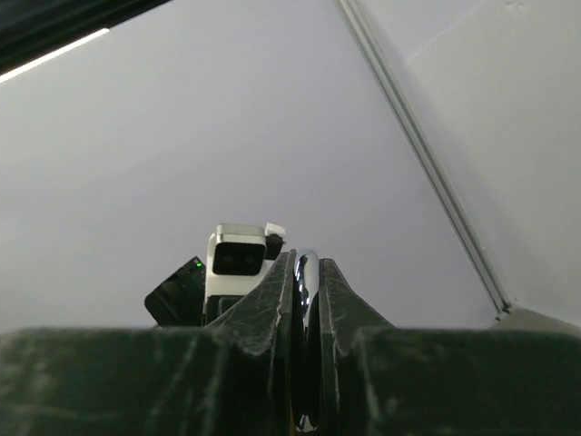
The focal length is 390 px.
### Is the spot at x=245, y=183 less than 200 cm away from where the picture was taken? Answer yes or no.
Yes.

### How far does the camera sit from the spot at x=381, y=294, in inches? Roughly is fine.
35

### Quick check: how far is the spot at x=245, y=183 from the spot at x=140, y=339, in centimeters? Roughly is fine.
80

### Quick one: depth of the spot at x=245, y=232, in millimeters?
334

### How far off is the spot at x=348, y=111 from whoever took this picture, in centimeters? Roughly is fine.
86

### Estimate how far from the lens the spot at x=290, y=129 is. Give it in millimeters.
841

